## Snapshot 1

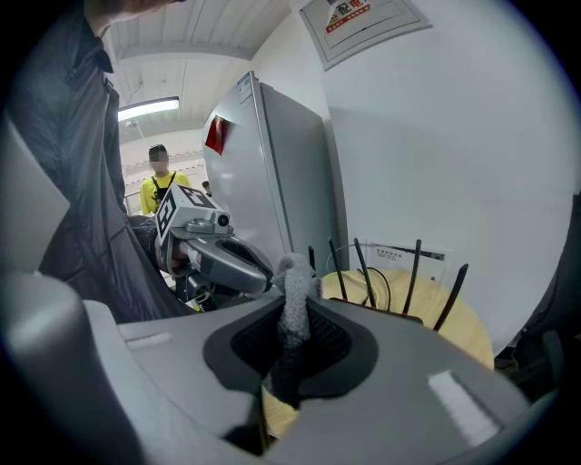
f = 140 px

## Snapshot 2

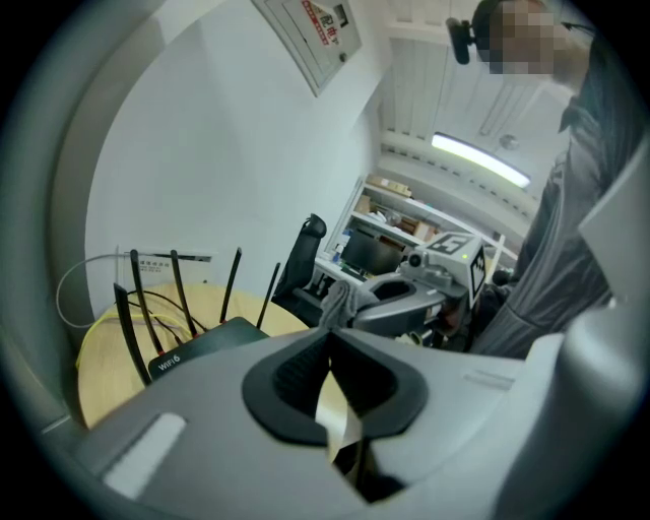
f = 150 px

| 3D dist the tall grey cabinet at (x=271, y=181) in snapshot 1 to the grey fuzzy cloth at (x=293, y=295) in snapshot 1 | 15.4 inches |
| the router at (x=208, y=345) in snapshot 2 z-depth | 8.8 inches |
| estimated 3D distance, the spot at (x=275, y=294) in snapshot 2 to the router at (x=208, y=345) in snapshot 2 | 31.4 inches |
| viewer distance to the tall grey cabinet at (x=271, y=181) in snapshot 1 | 16.1 inches |
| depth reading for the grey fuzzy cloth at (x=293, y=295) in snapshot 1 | 3.0 inches |
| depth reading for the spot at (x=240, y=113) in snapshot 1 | 14.5 inches |
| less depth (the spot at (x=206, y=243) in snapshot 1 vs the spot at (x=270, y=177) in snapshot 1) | the spot at (x=206, y=243) in snapshot 1 |
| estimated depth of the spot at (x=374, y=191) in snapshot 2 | 69.4 inches |
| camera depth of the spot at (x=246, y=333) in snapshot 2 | 12.1 inches |
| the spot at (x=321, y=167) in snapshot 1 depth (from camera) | 26.7 inches |
